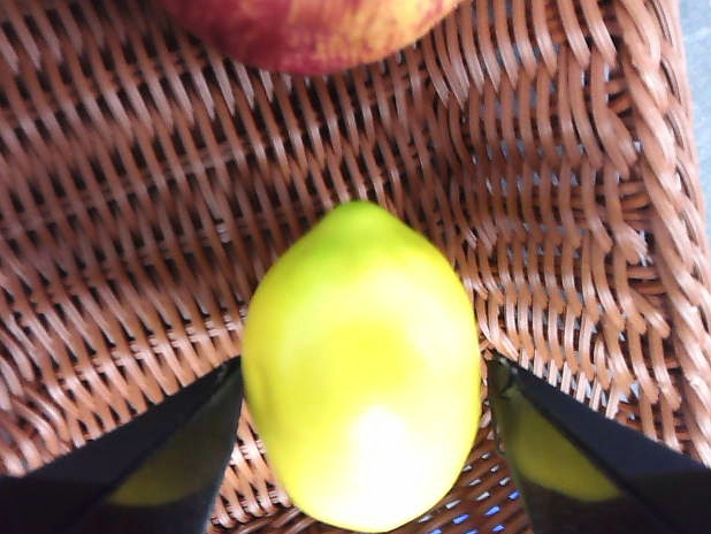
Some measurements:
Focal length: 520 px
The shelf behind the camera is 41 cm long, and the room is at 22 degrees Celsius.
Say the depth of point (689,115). approx. 11.1 centimetres
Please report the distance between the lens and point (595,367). approx. 14.8 centimetres
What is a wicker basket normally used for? Holding or carrying things
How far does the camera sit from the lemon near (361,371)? approx. 10.5 centimetres
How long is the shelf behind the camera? The shelf is 41 cm long.
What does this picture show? A yellow lemon sits between two dark gripper fingers over brown wicker, with part of a red and yellow fruit at the top.
